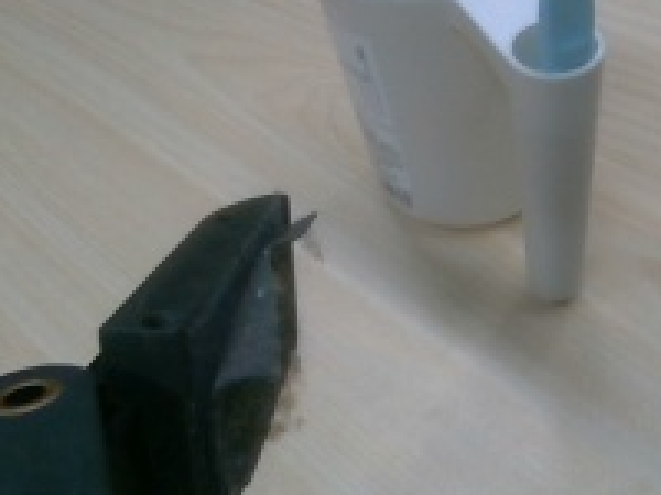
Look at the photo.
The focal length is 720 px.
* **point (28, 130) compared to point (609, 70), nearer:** point (609, 70)
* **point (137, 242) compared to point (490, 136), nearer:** point (490, 136)
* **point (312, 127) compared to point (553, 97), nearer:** point (553, 97)
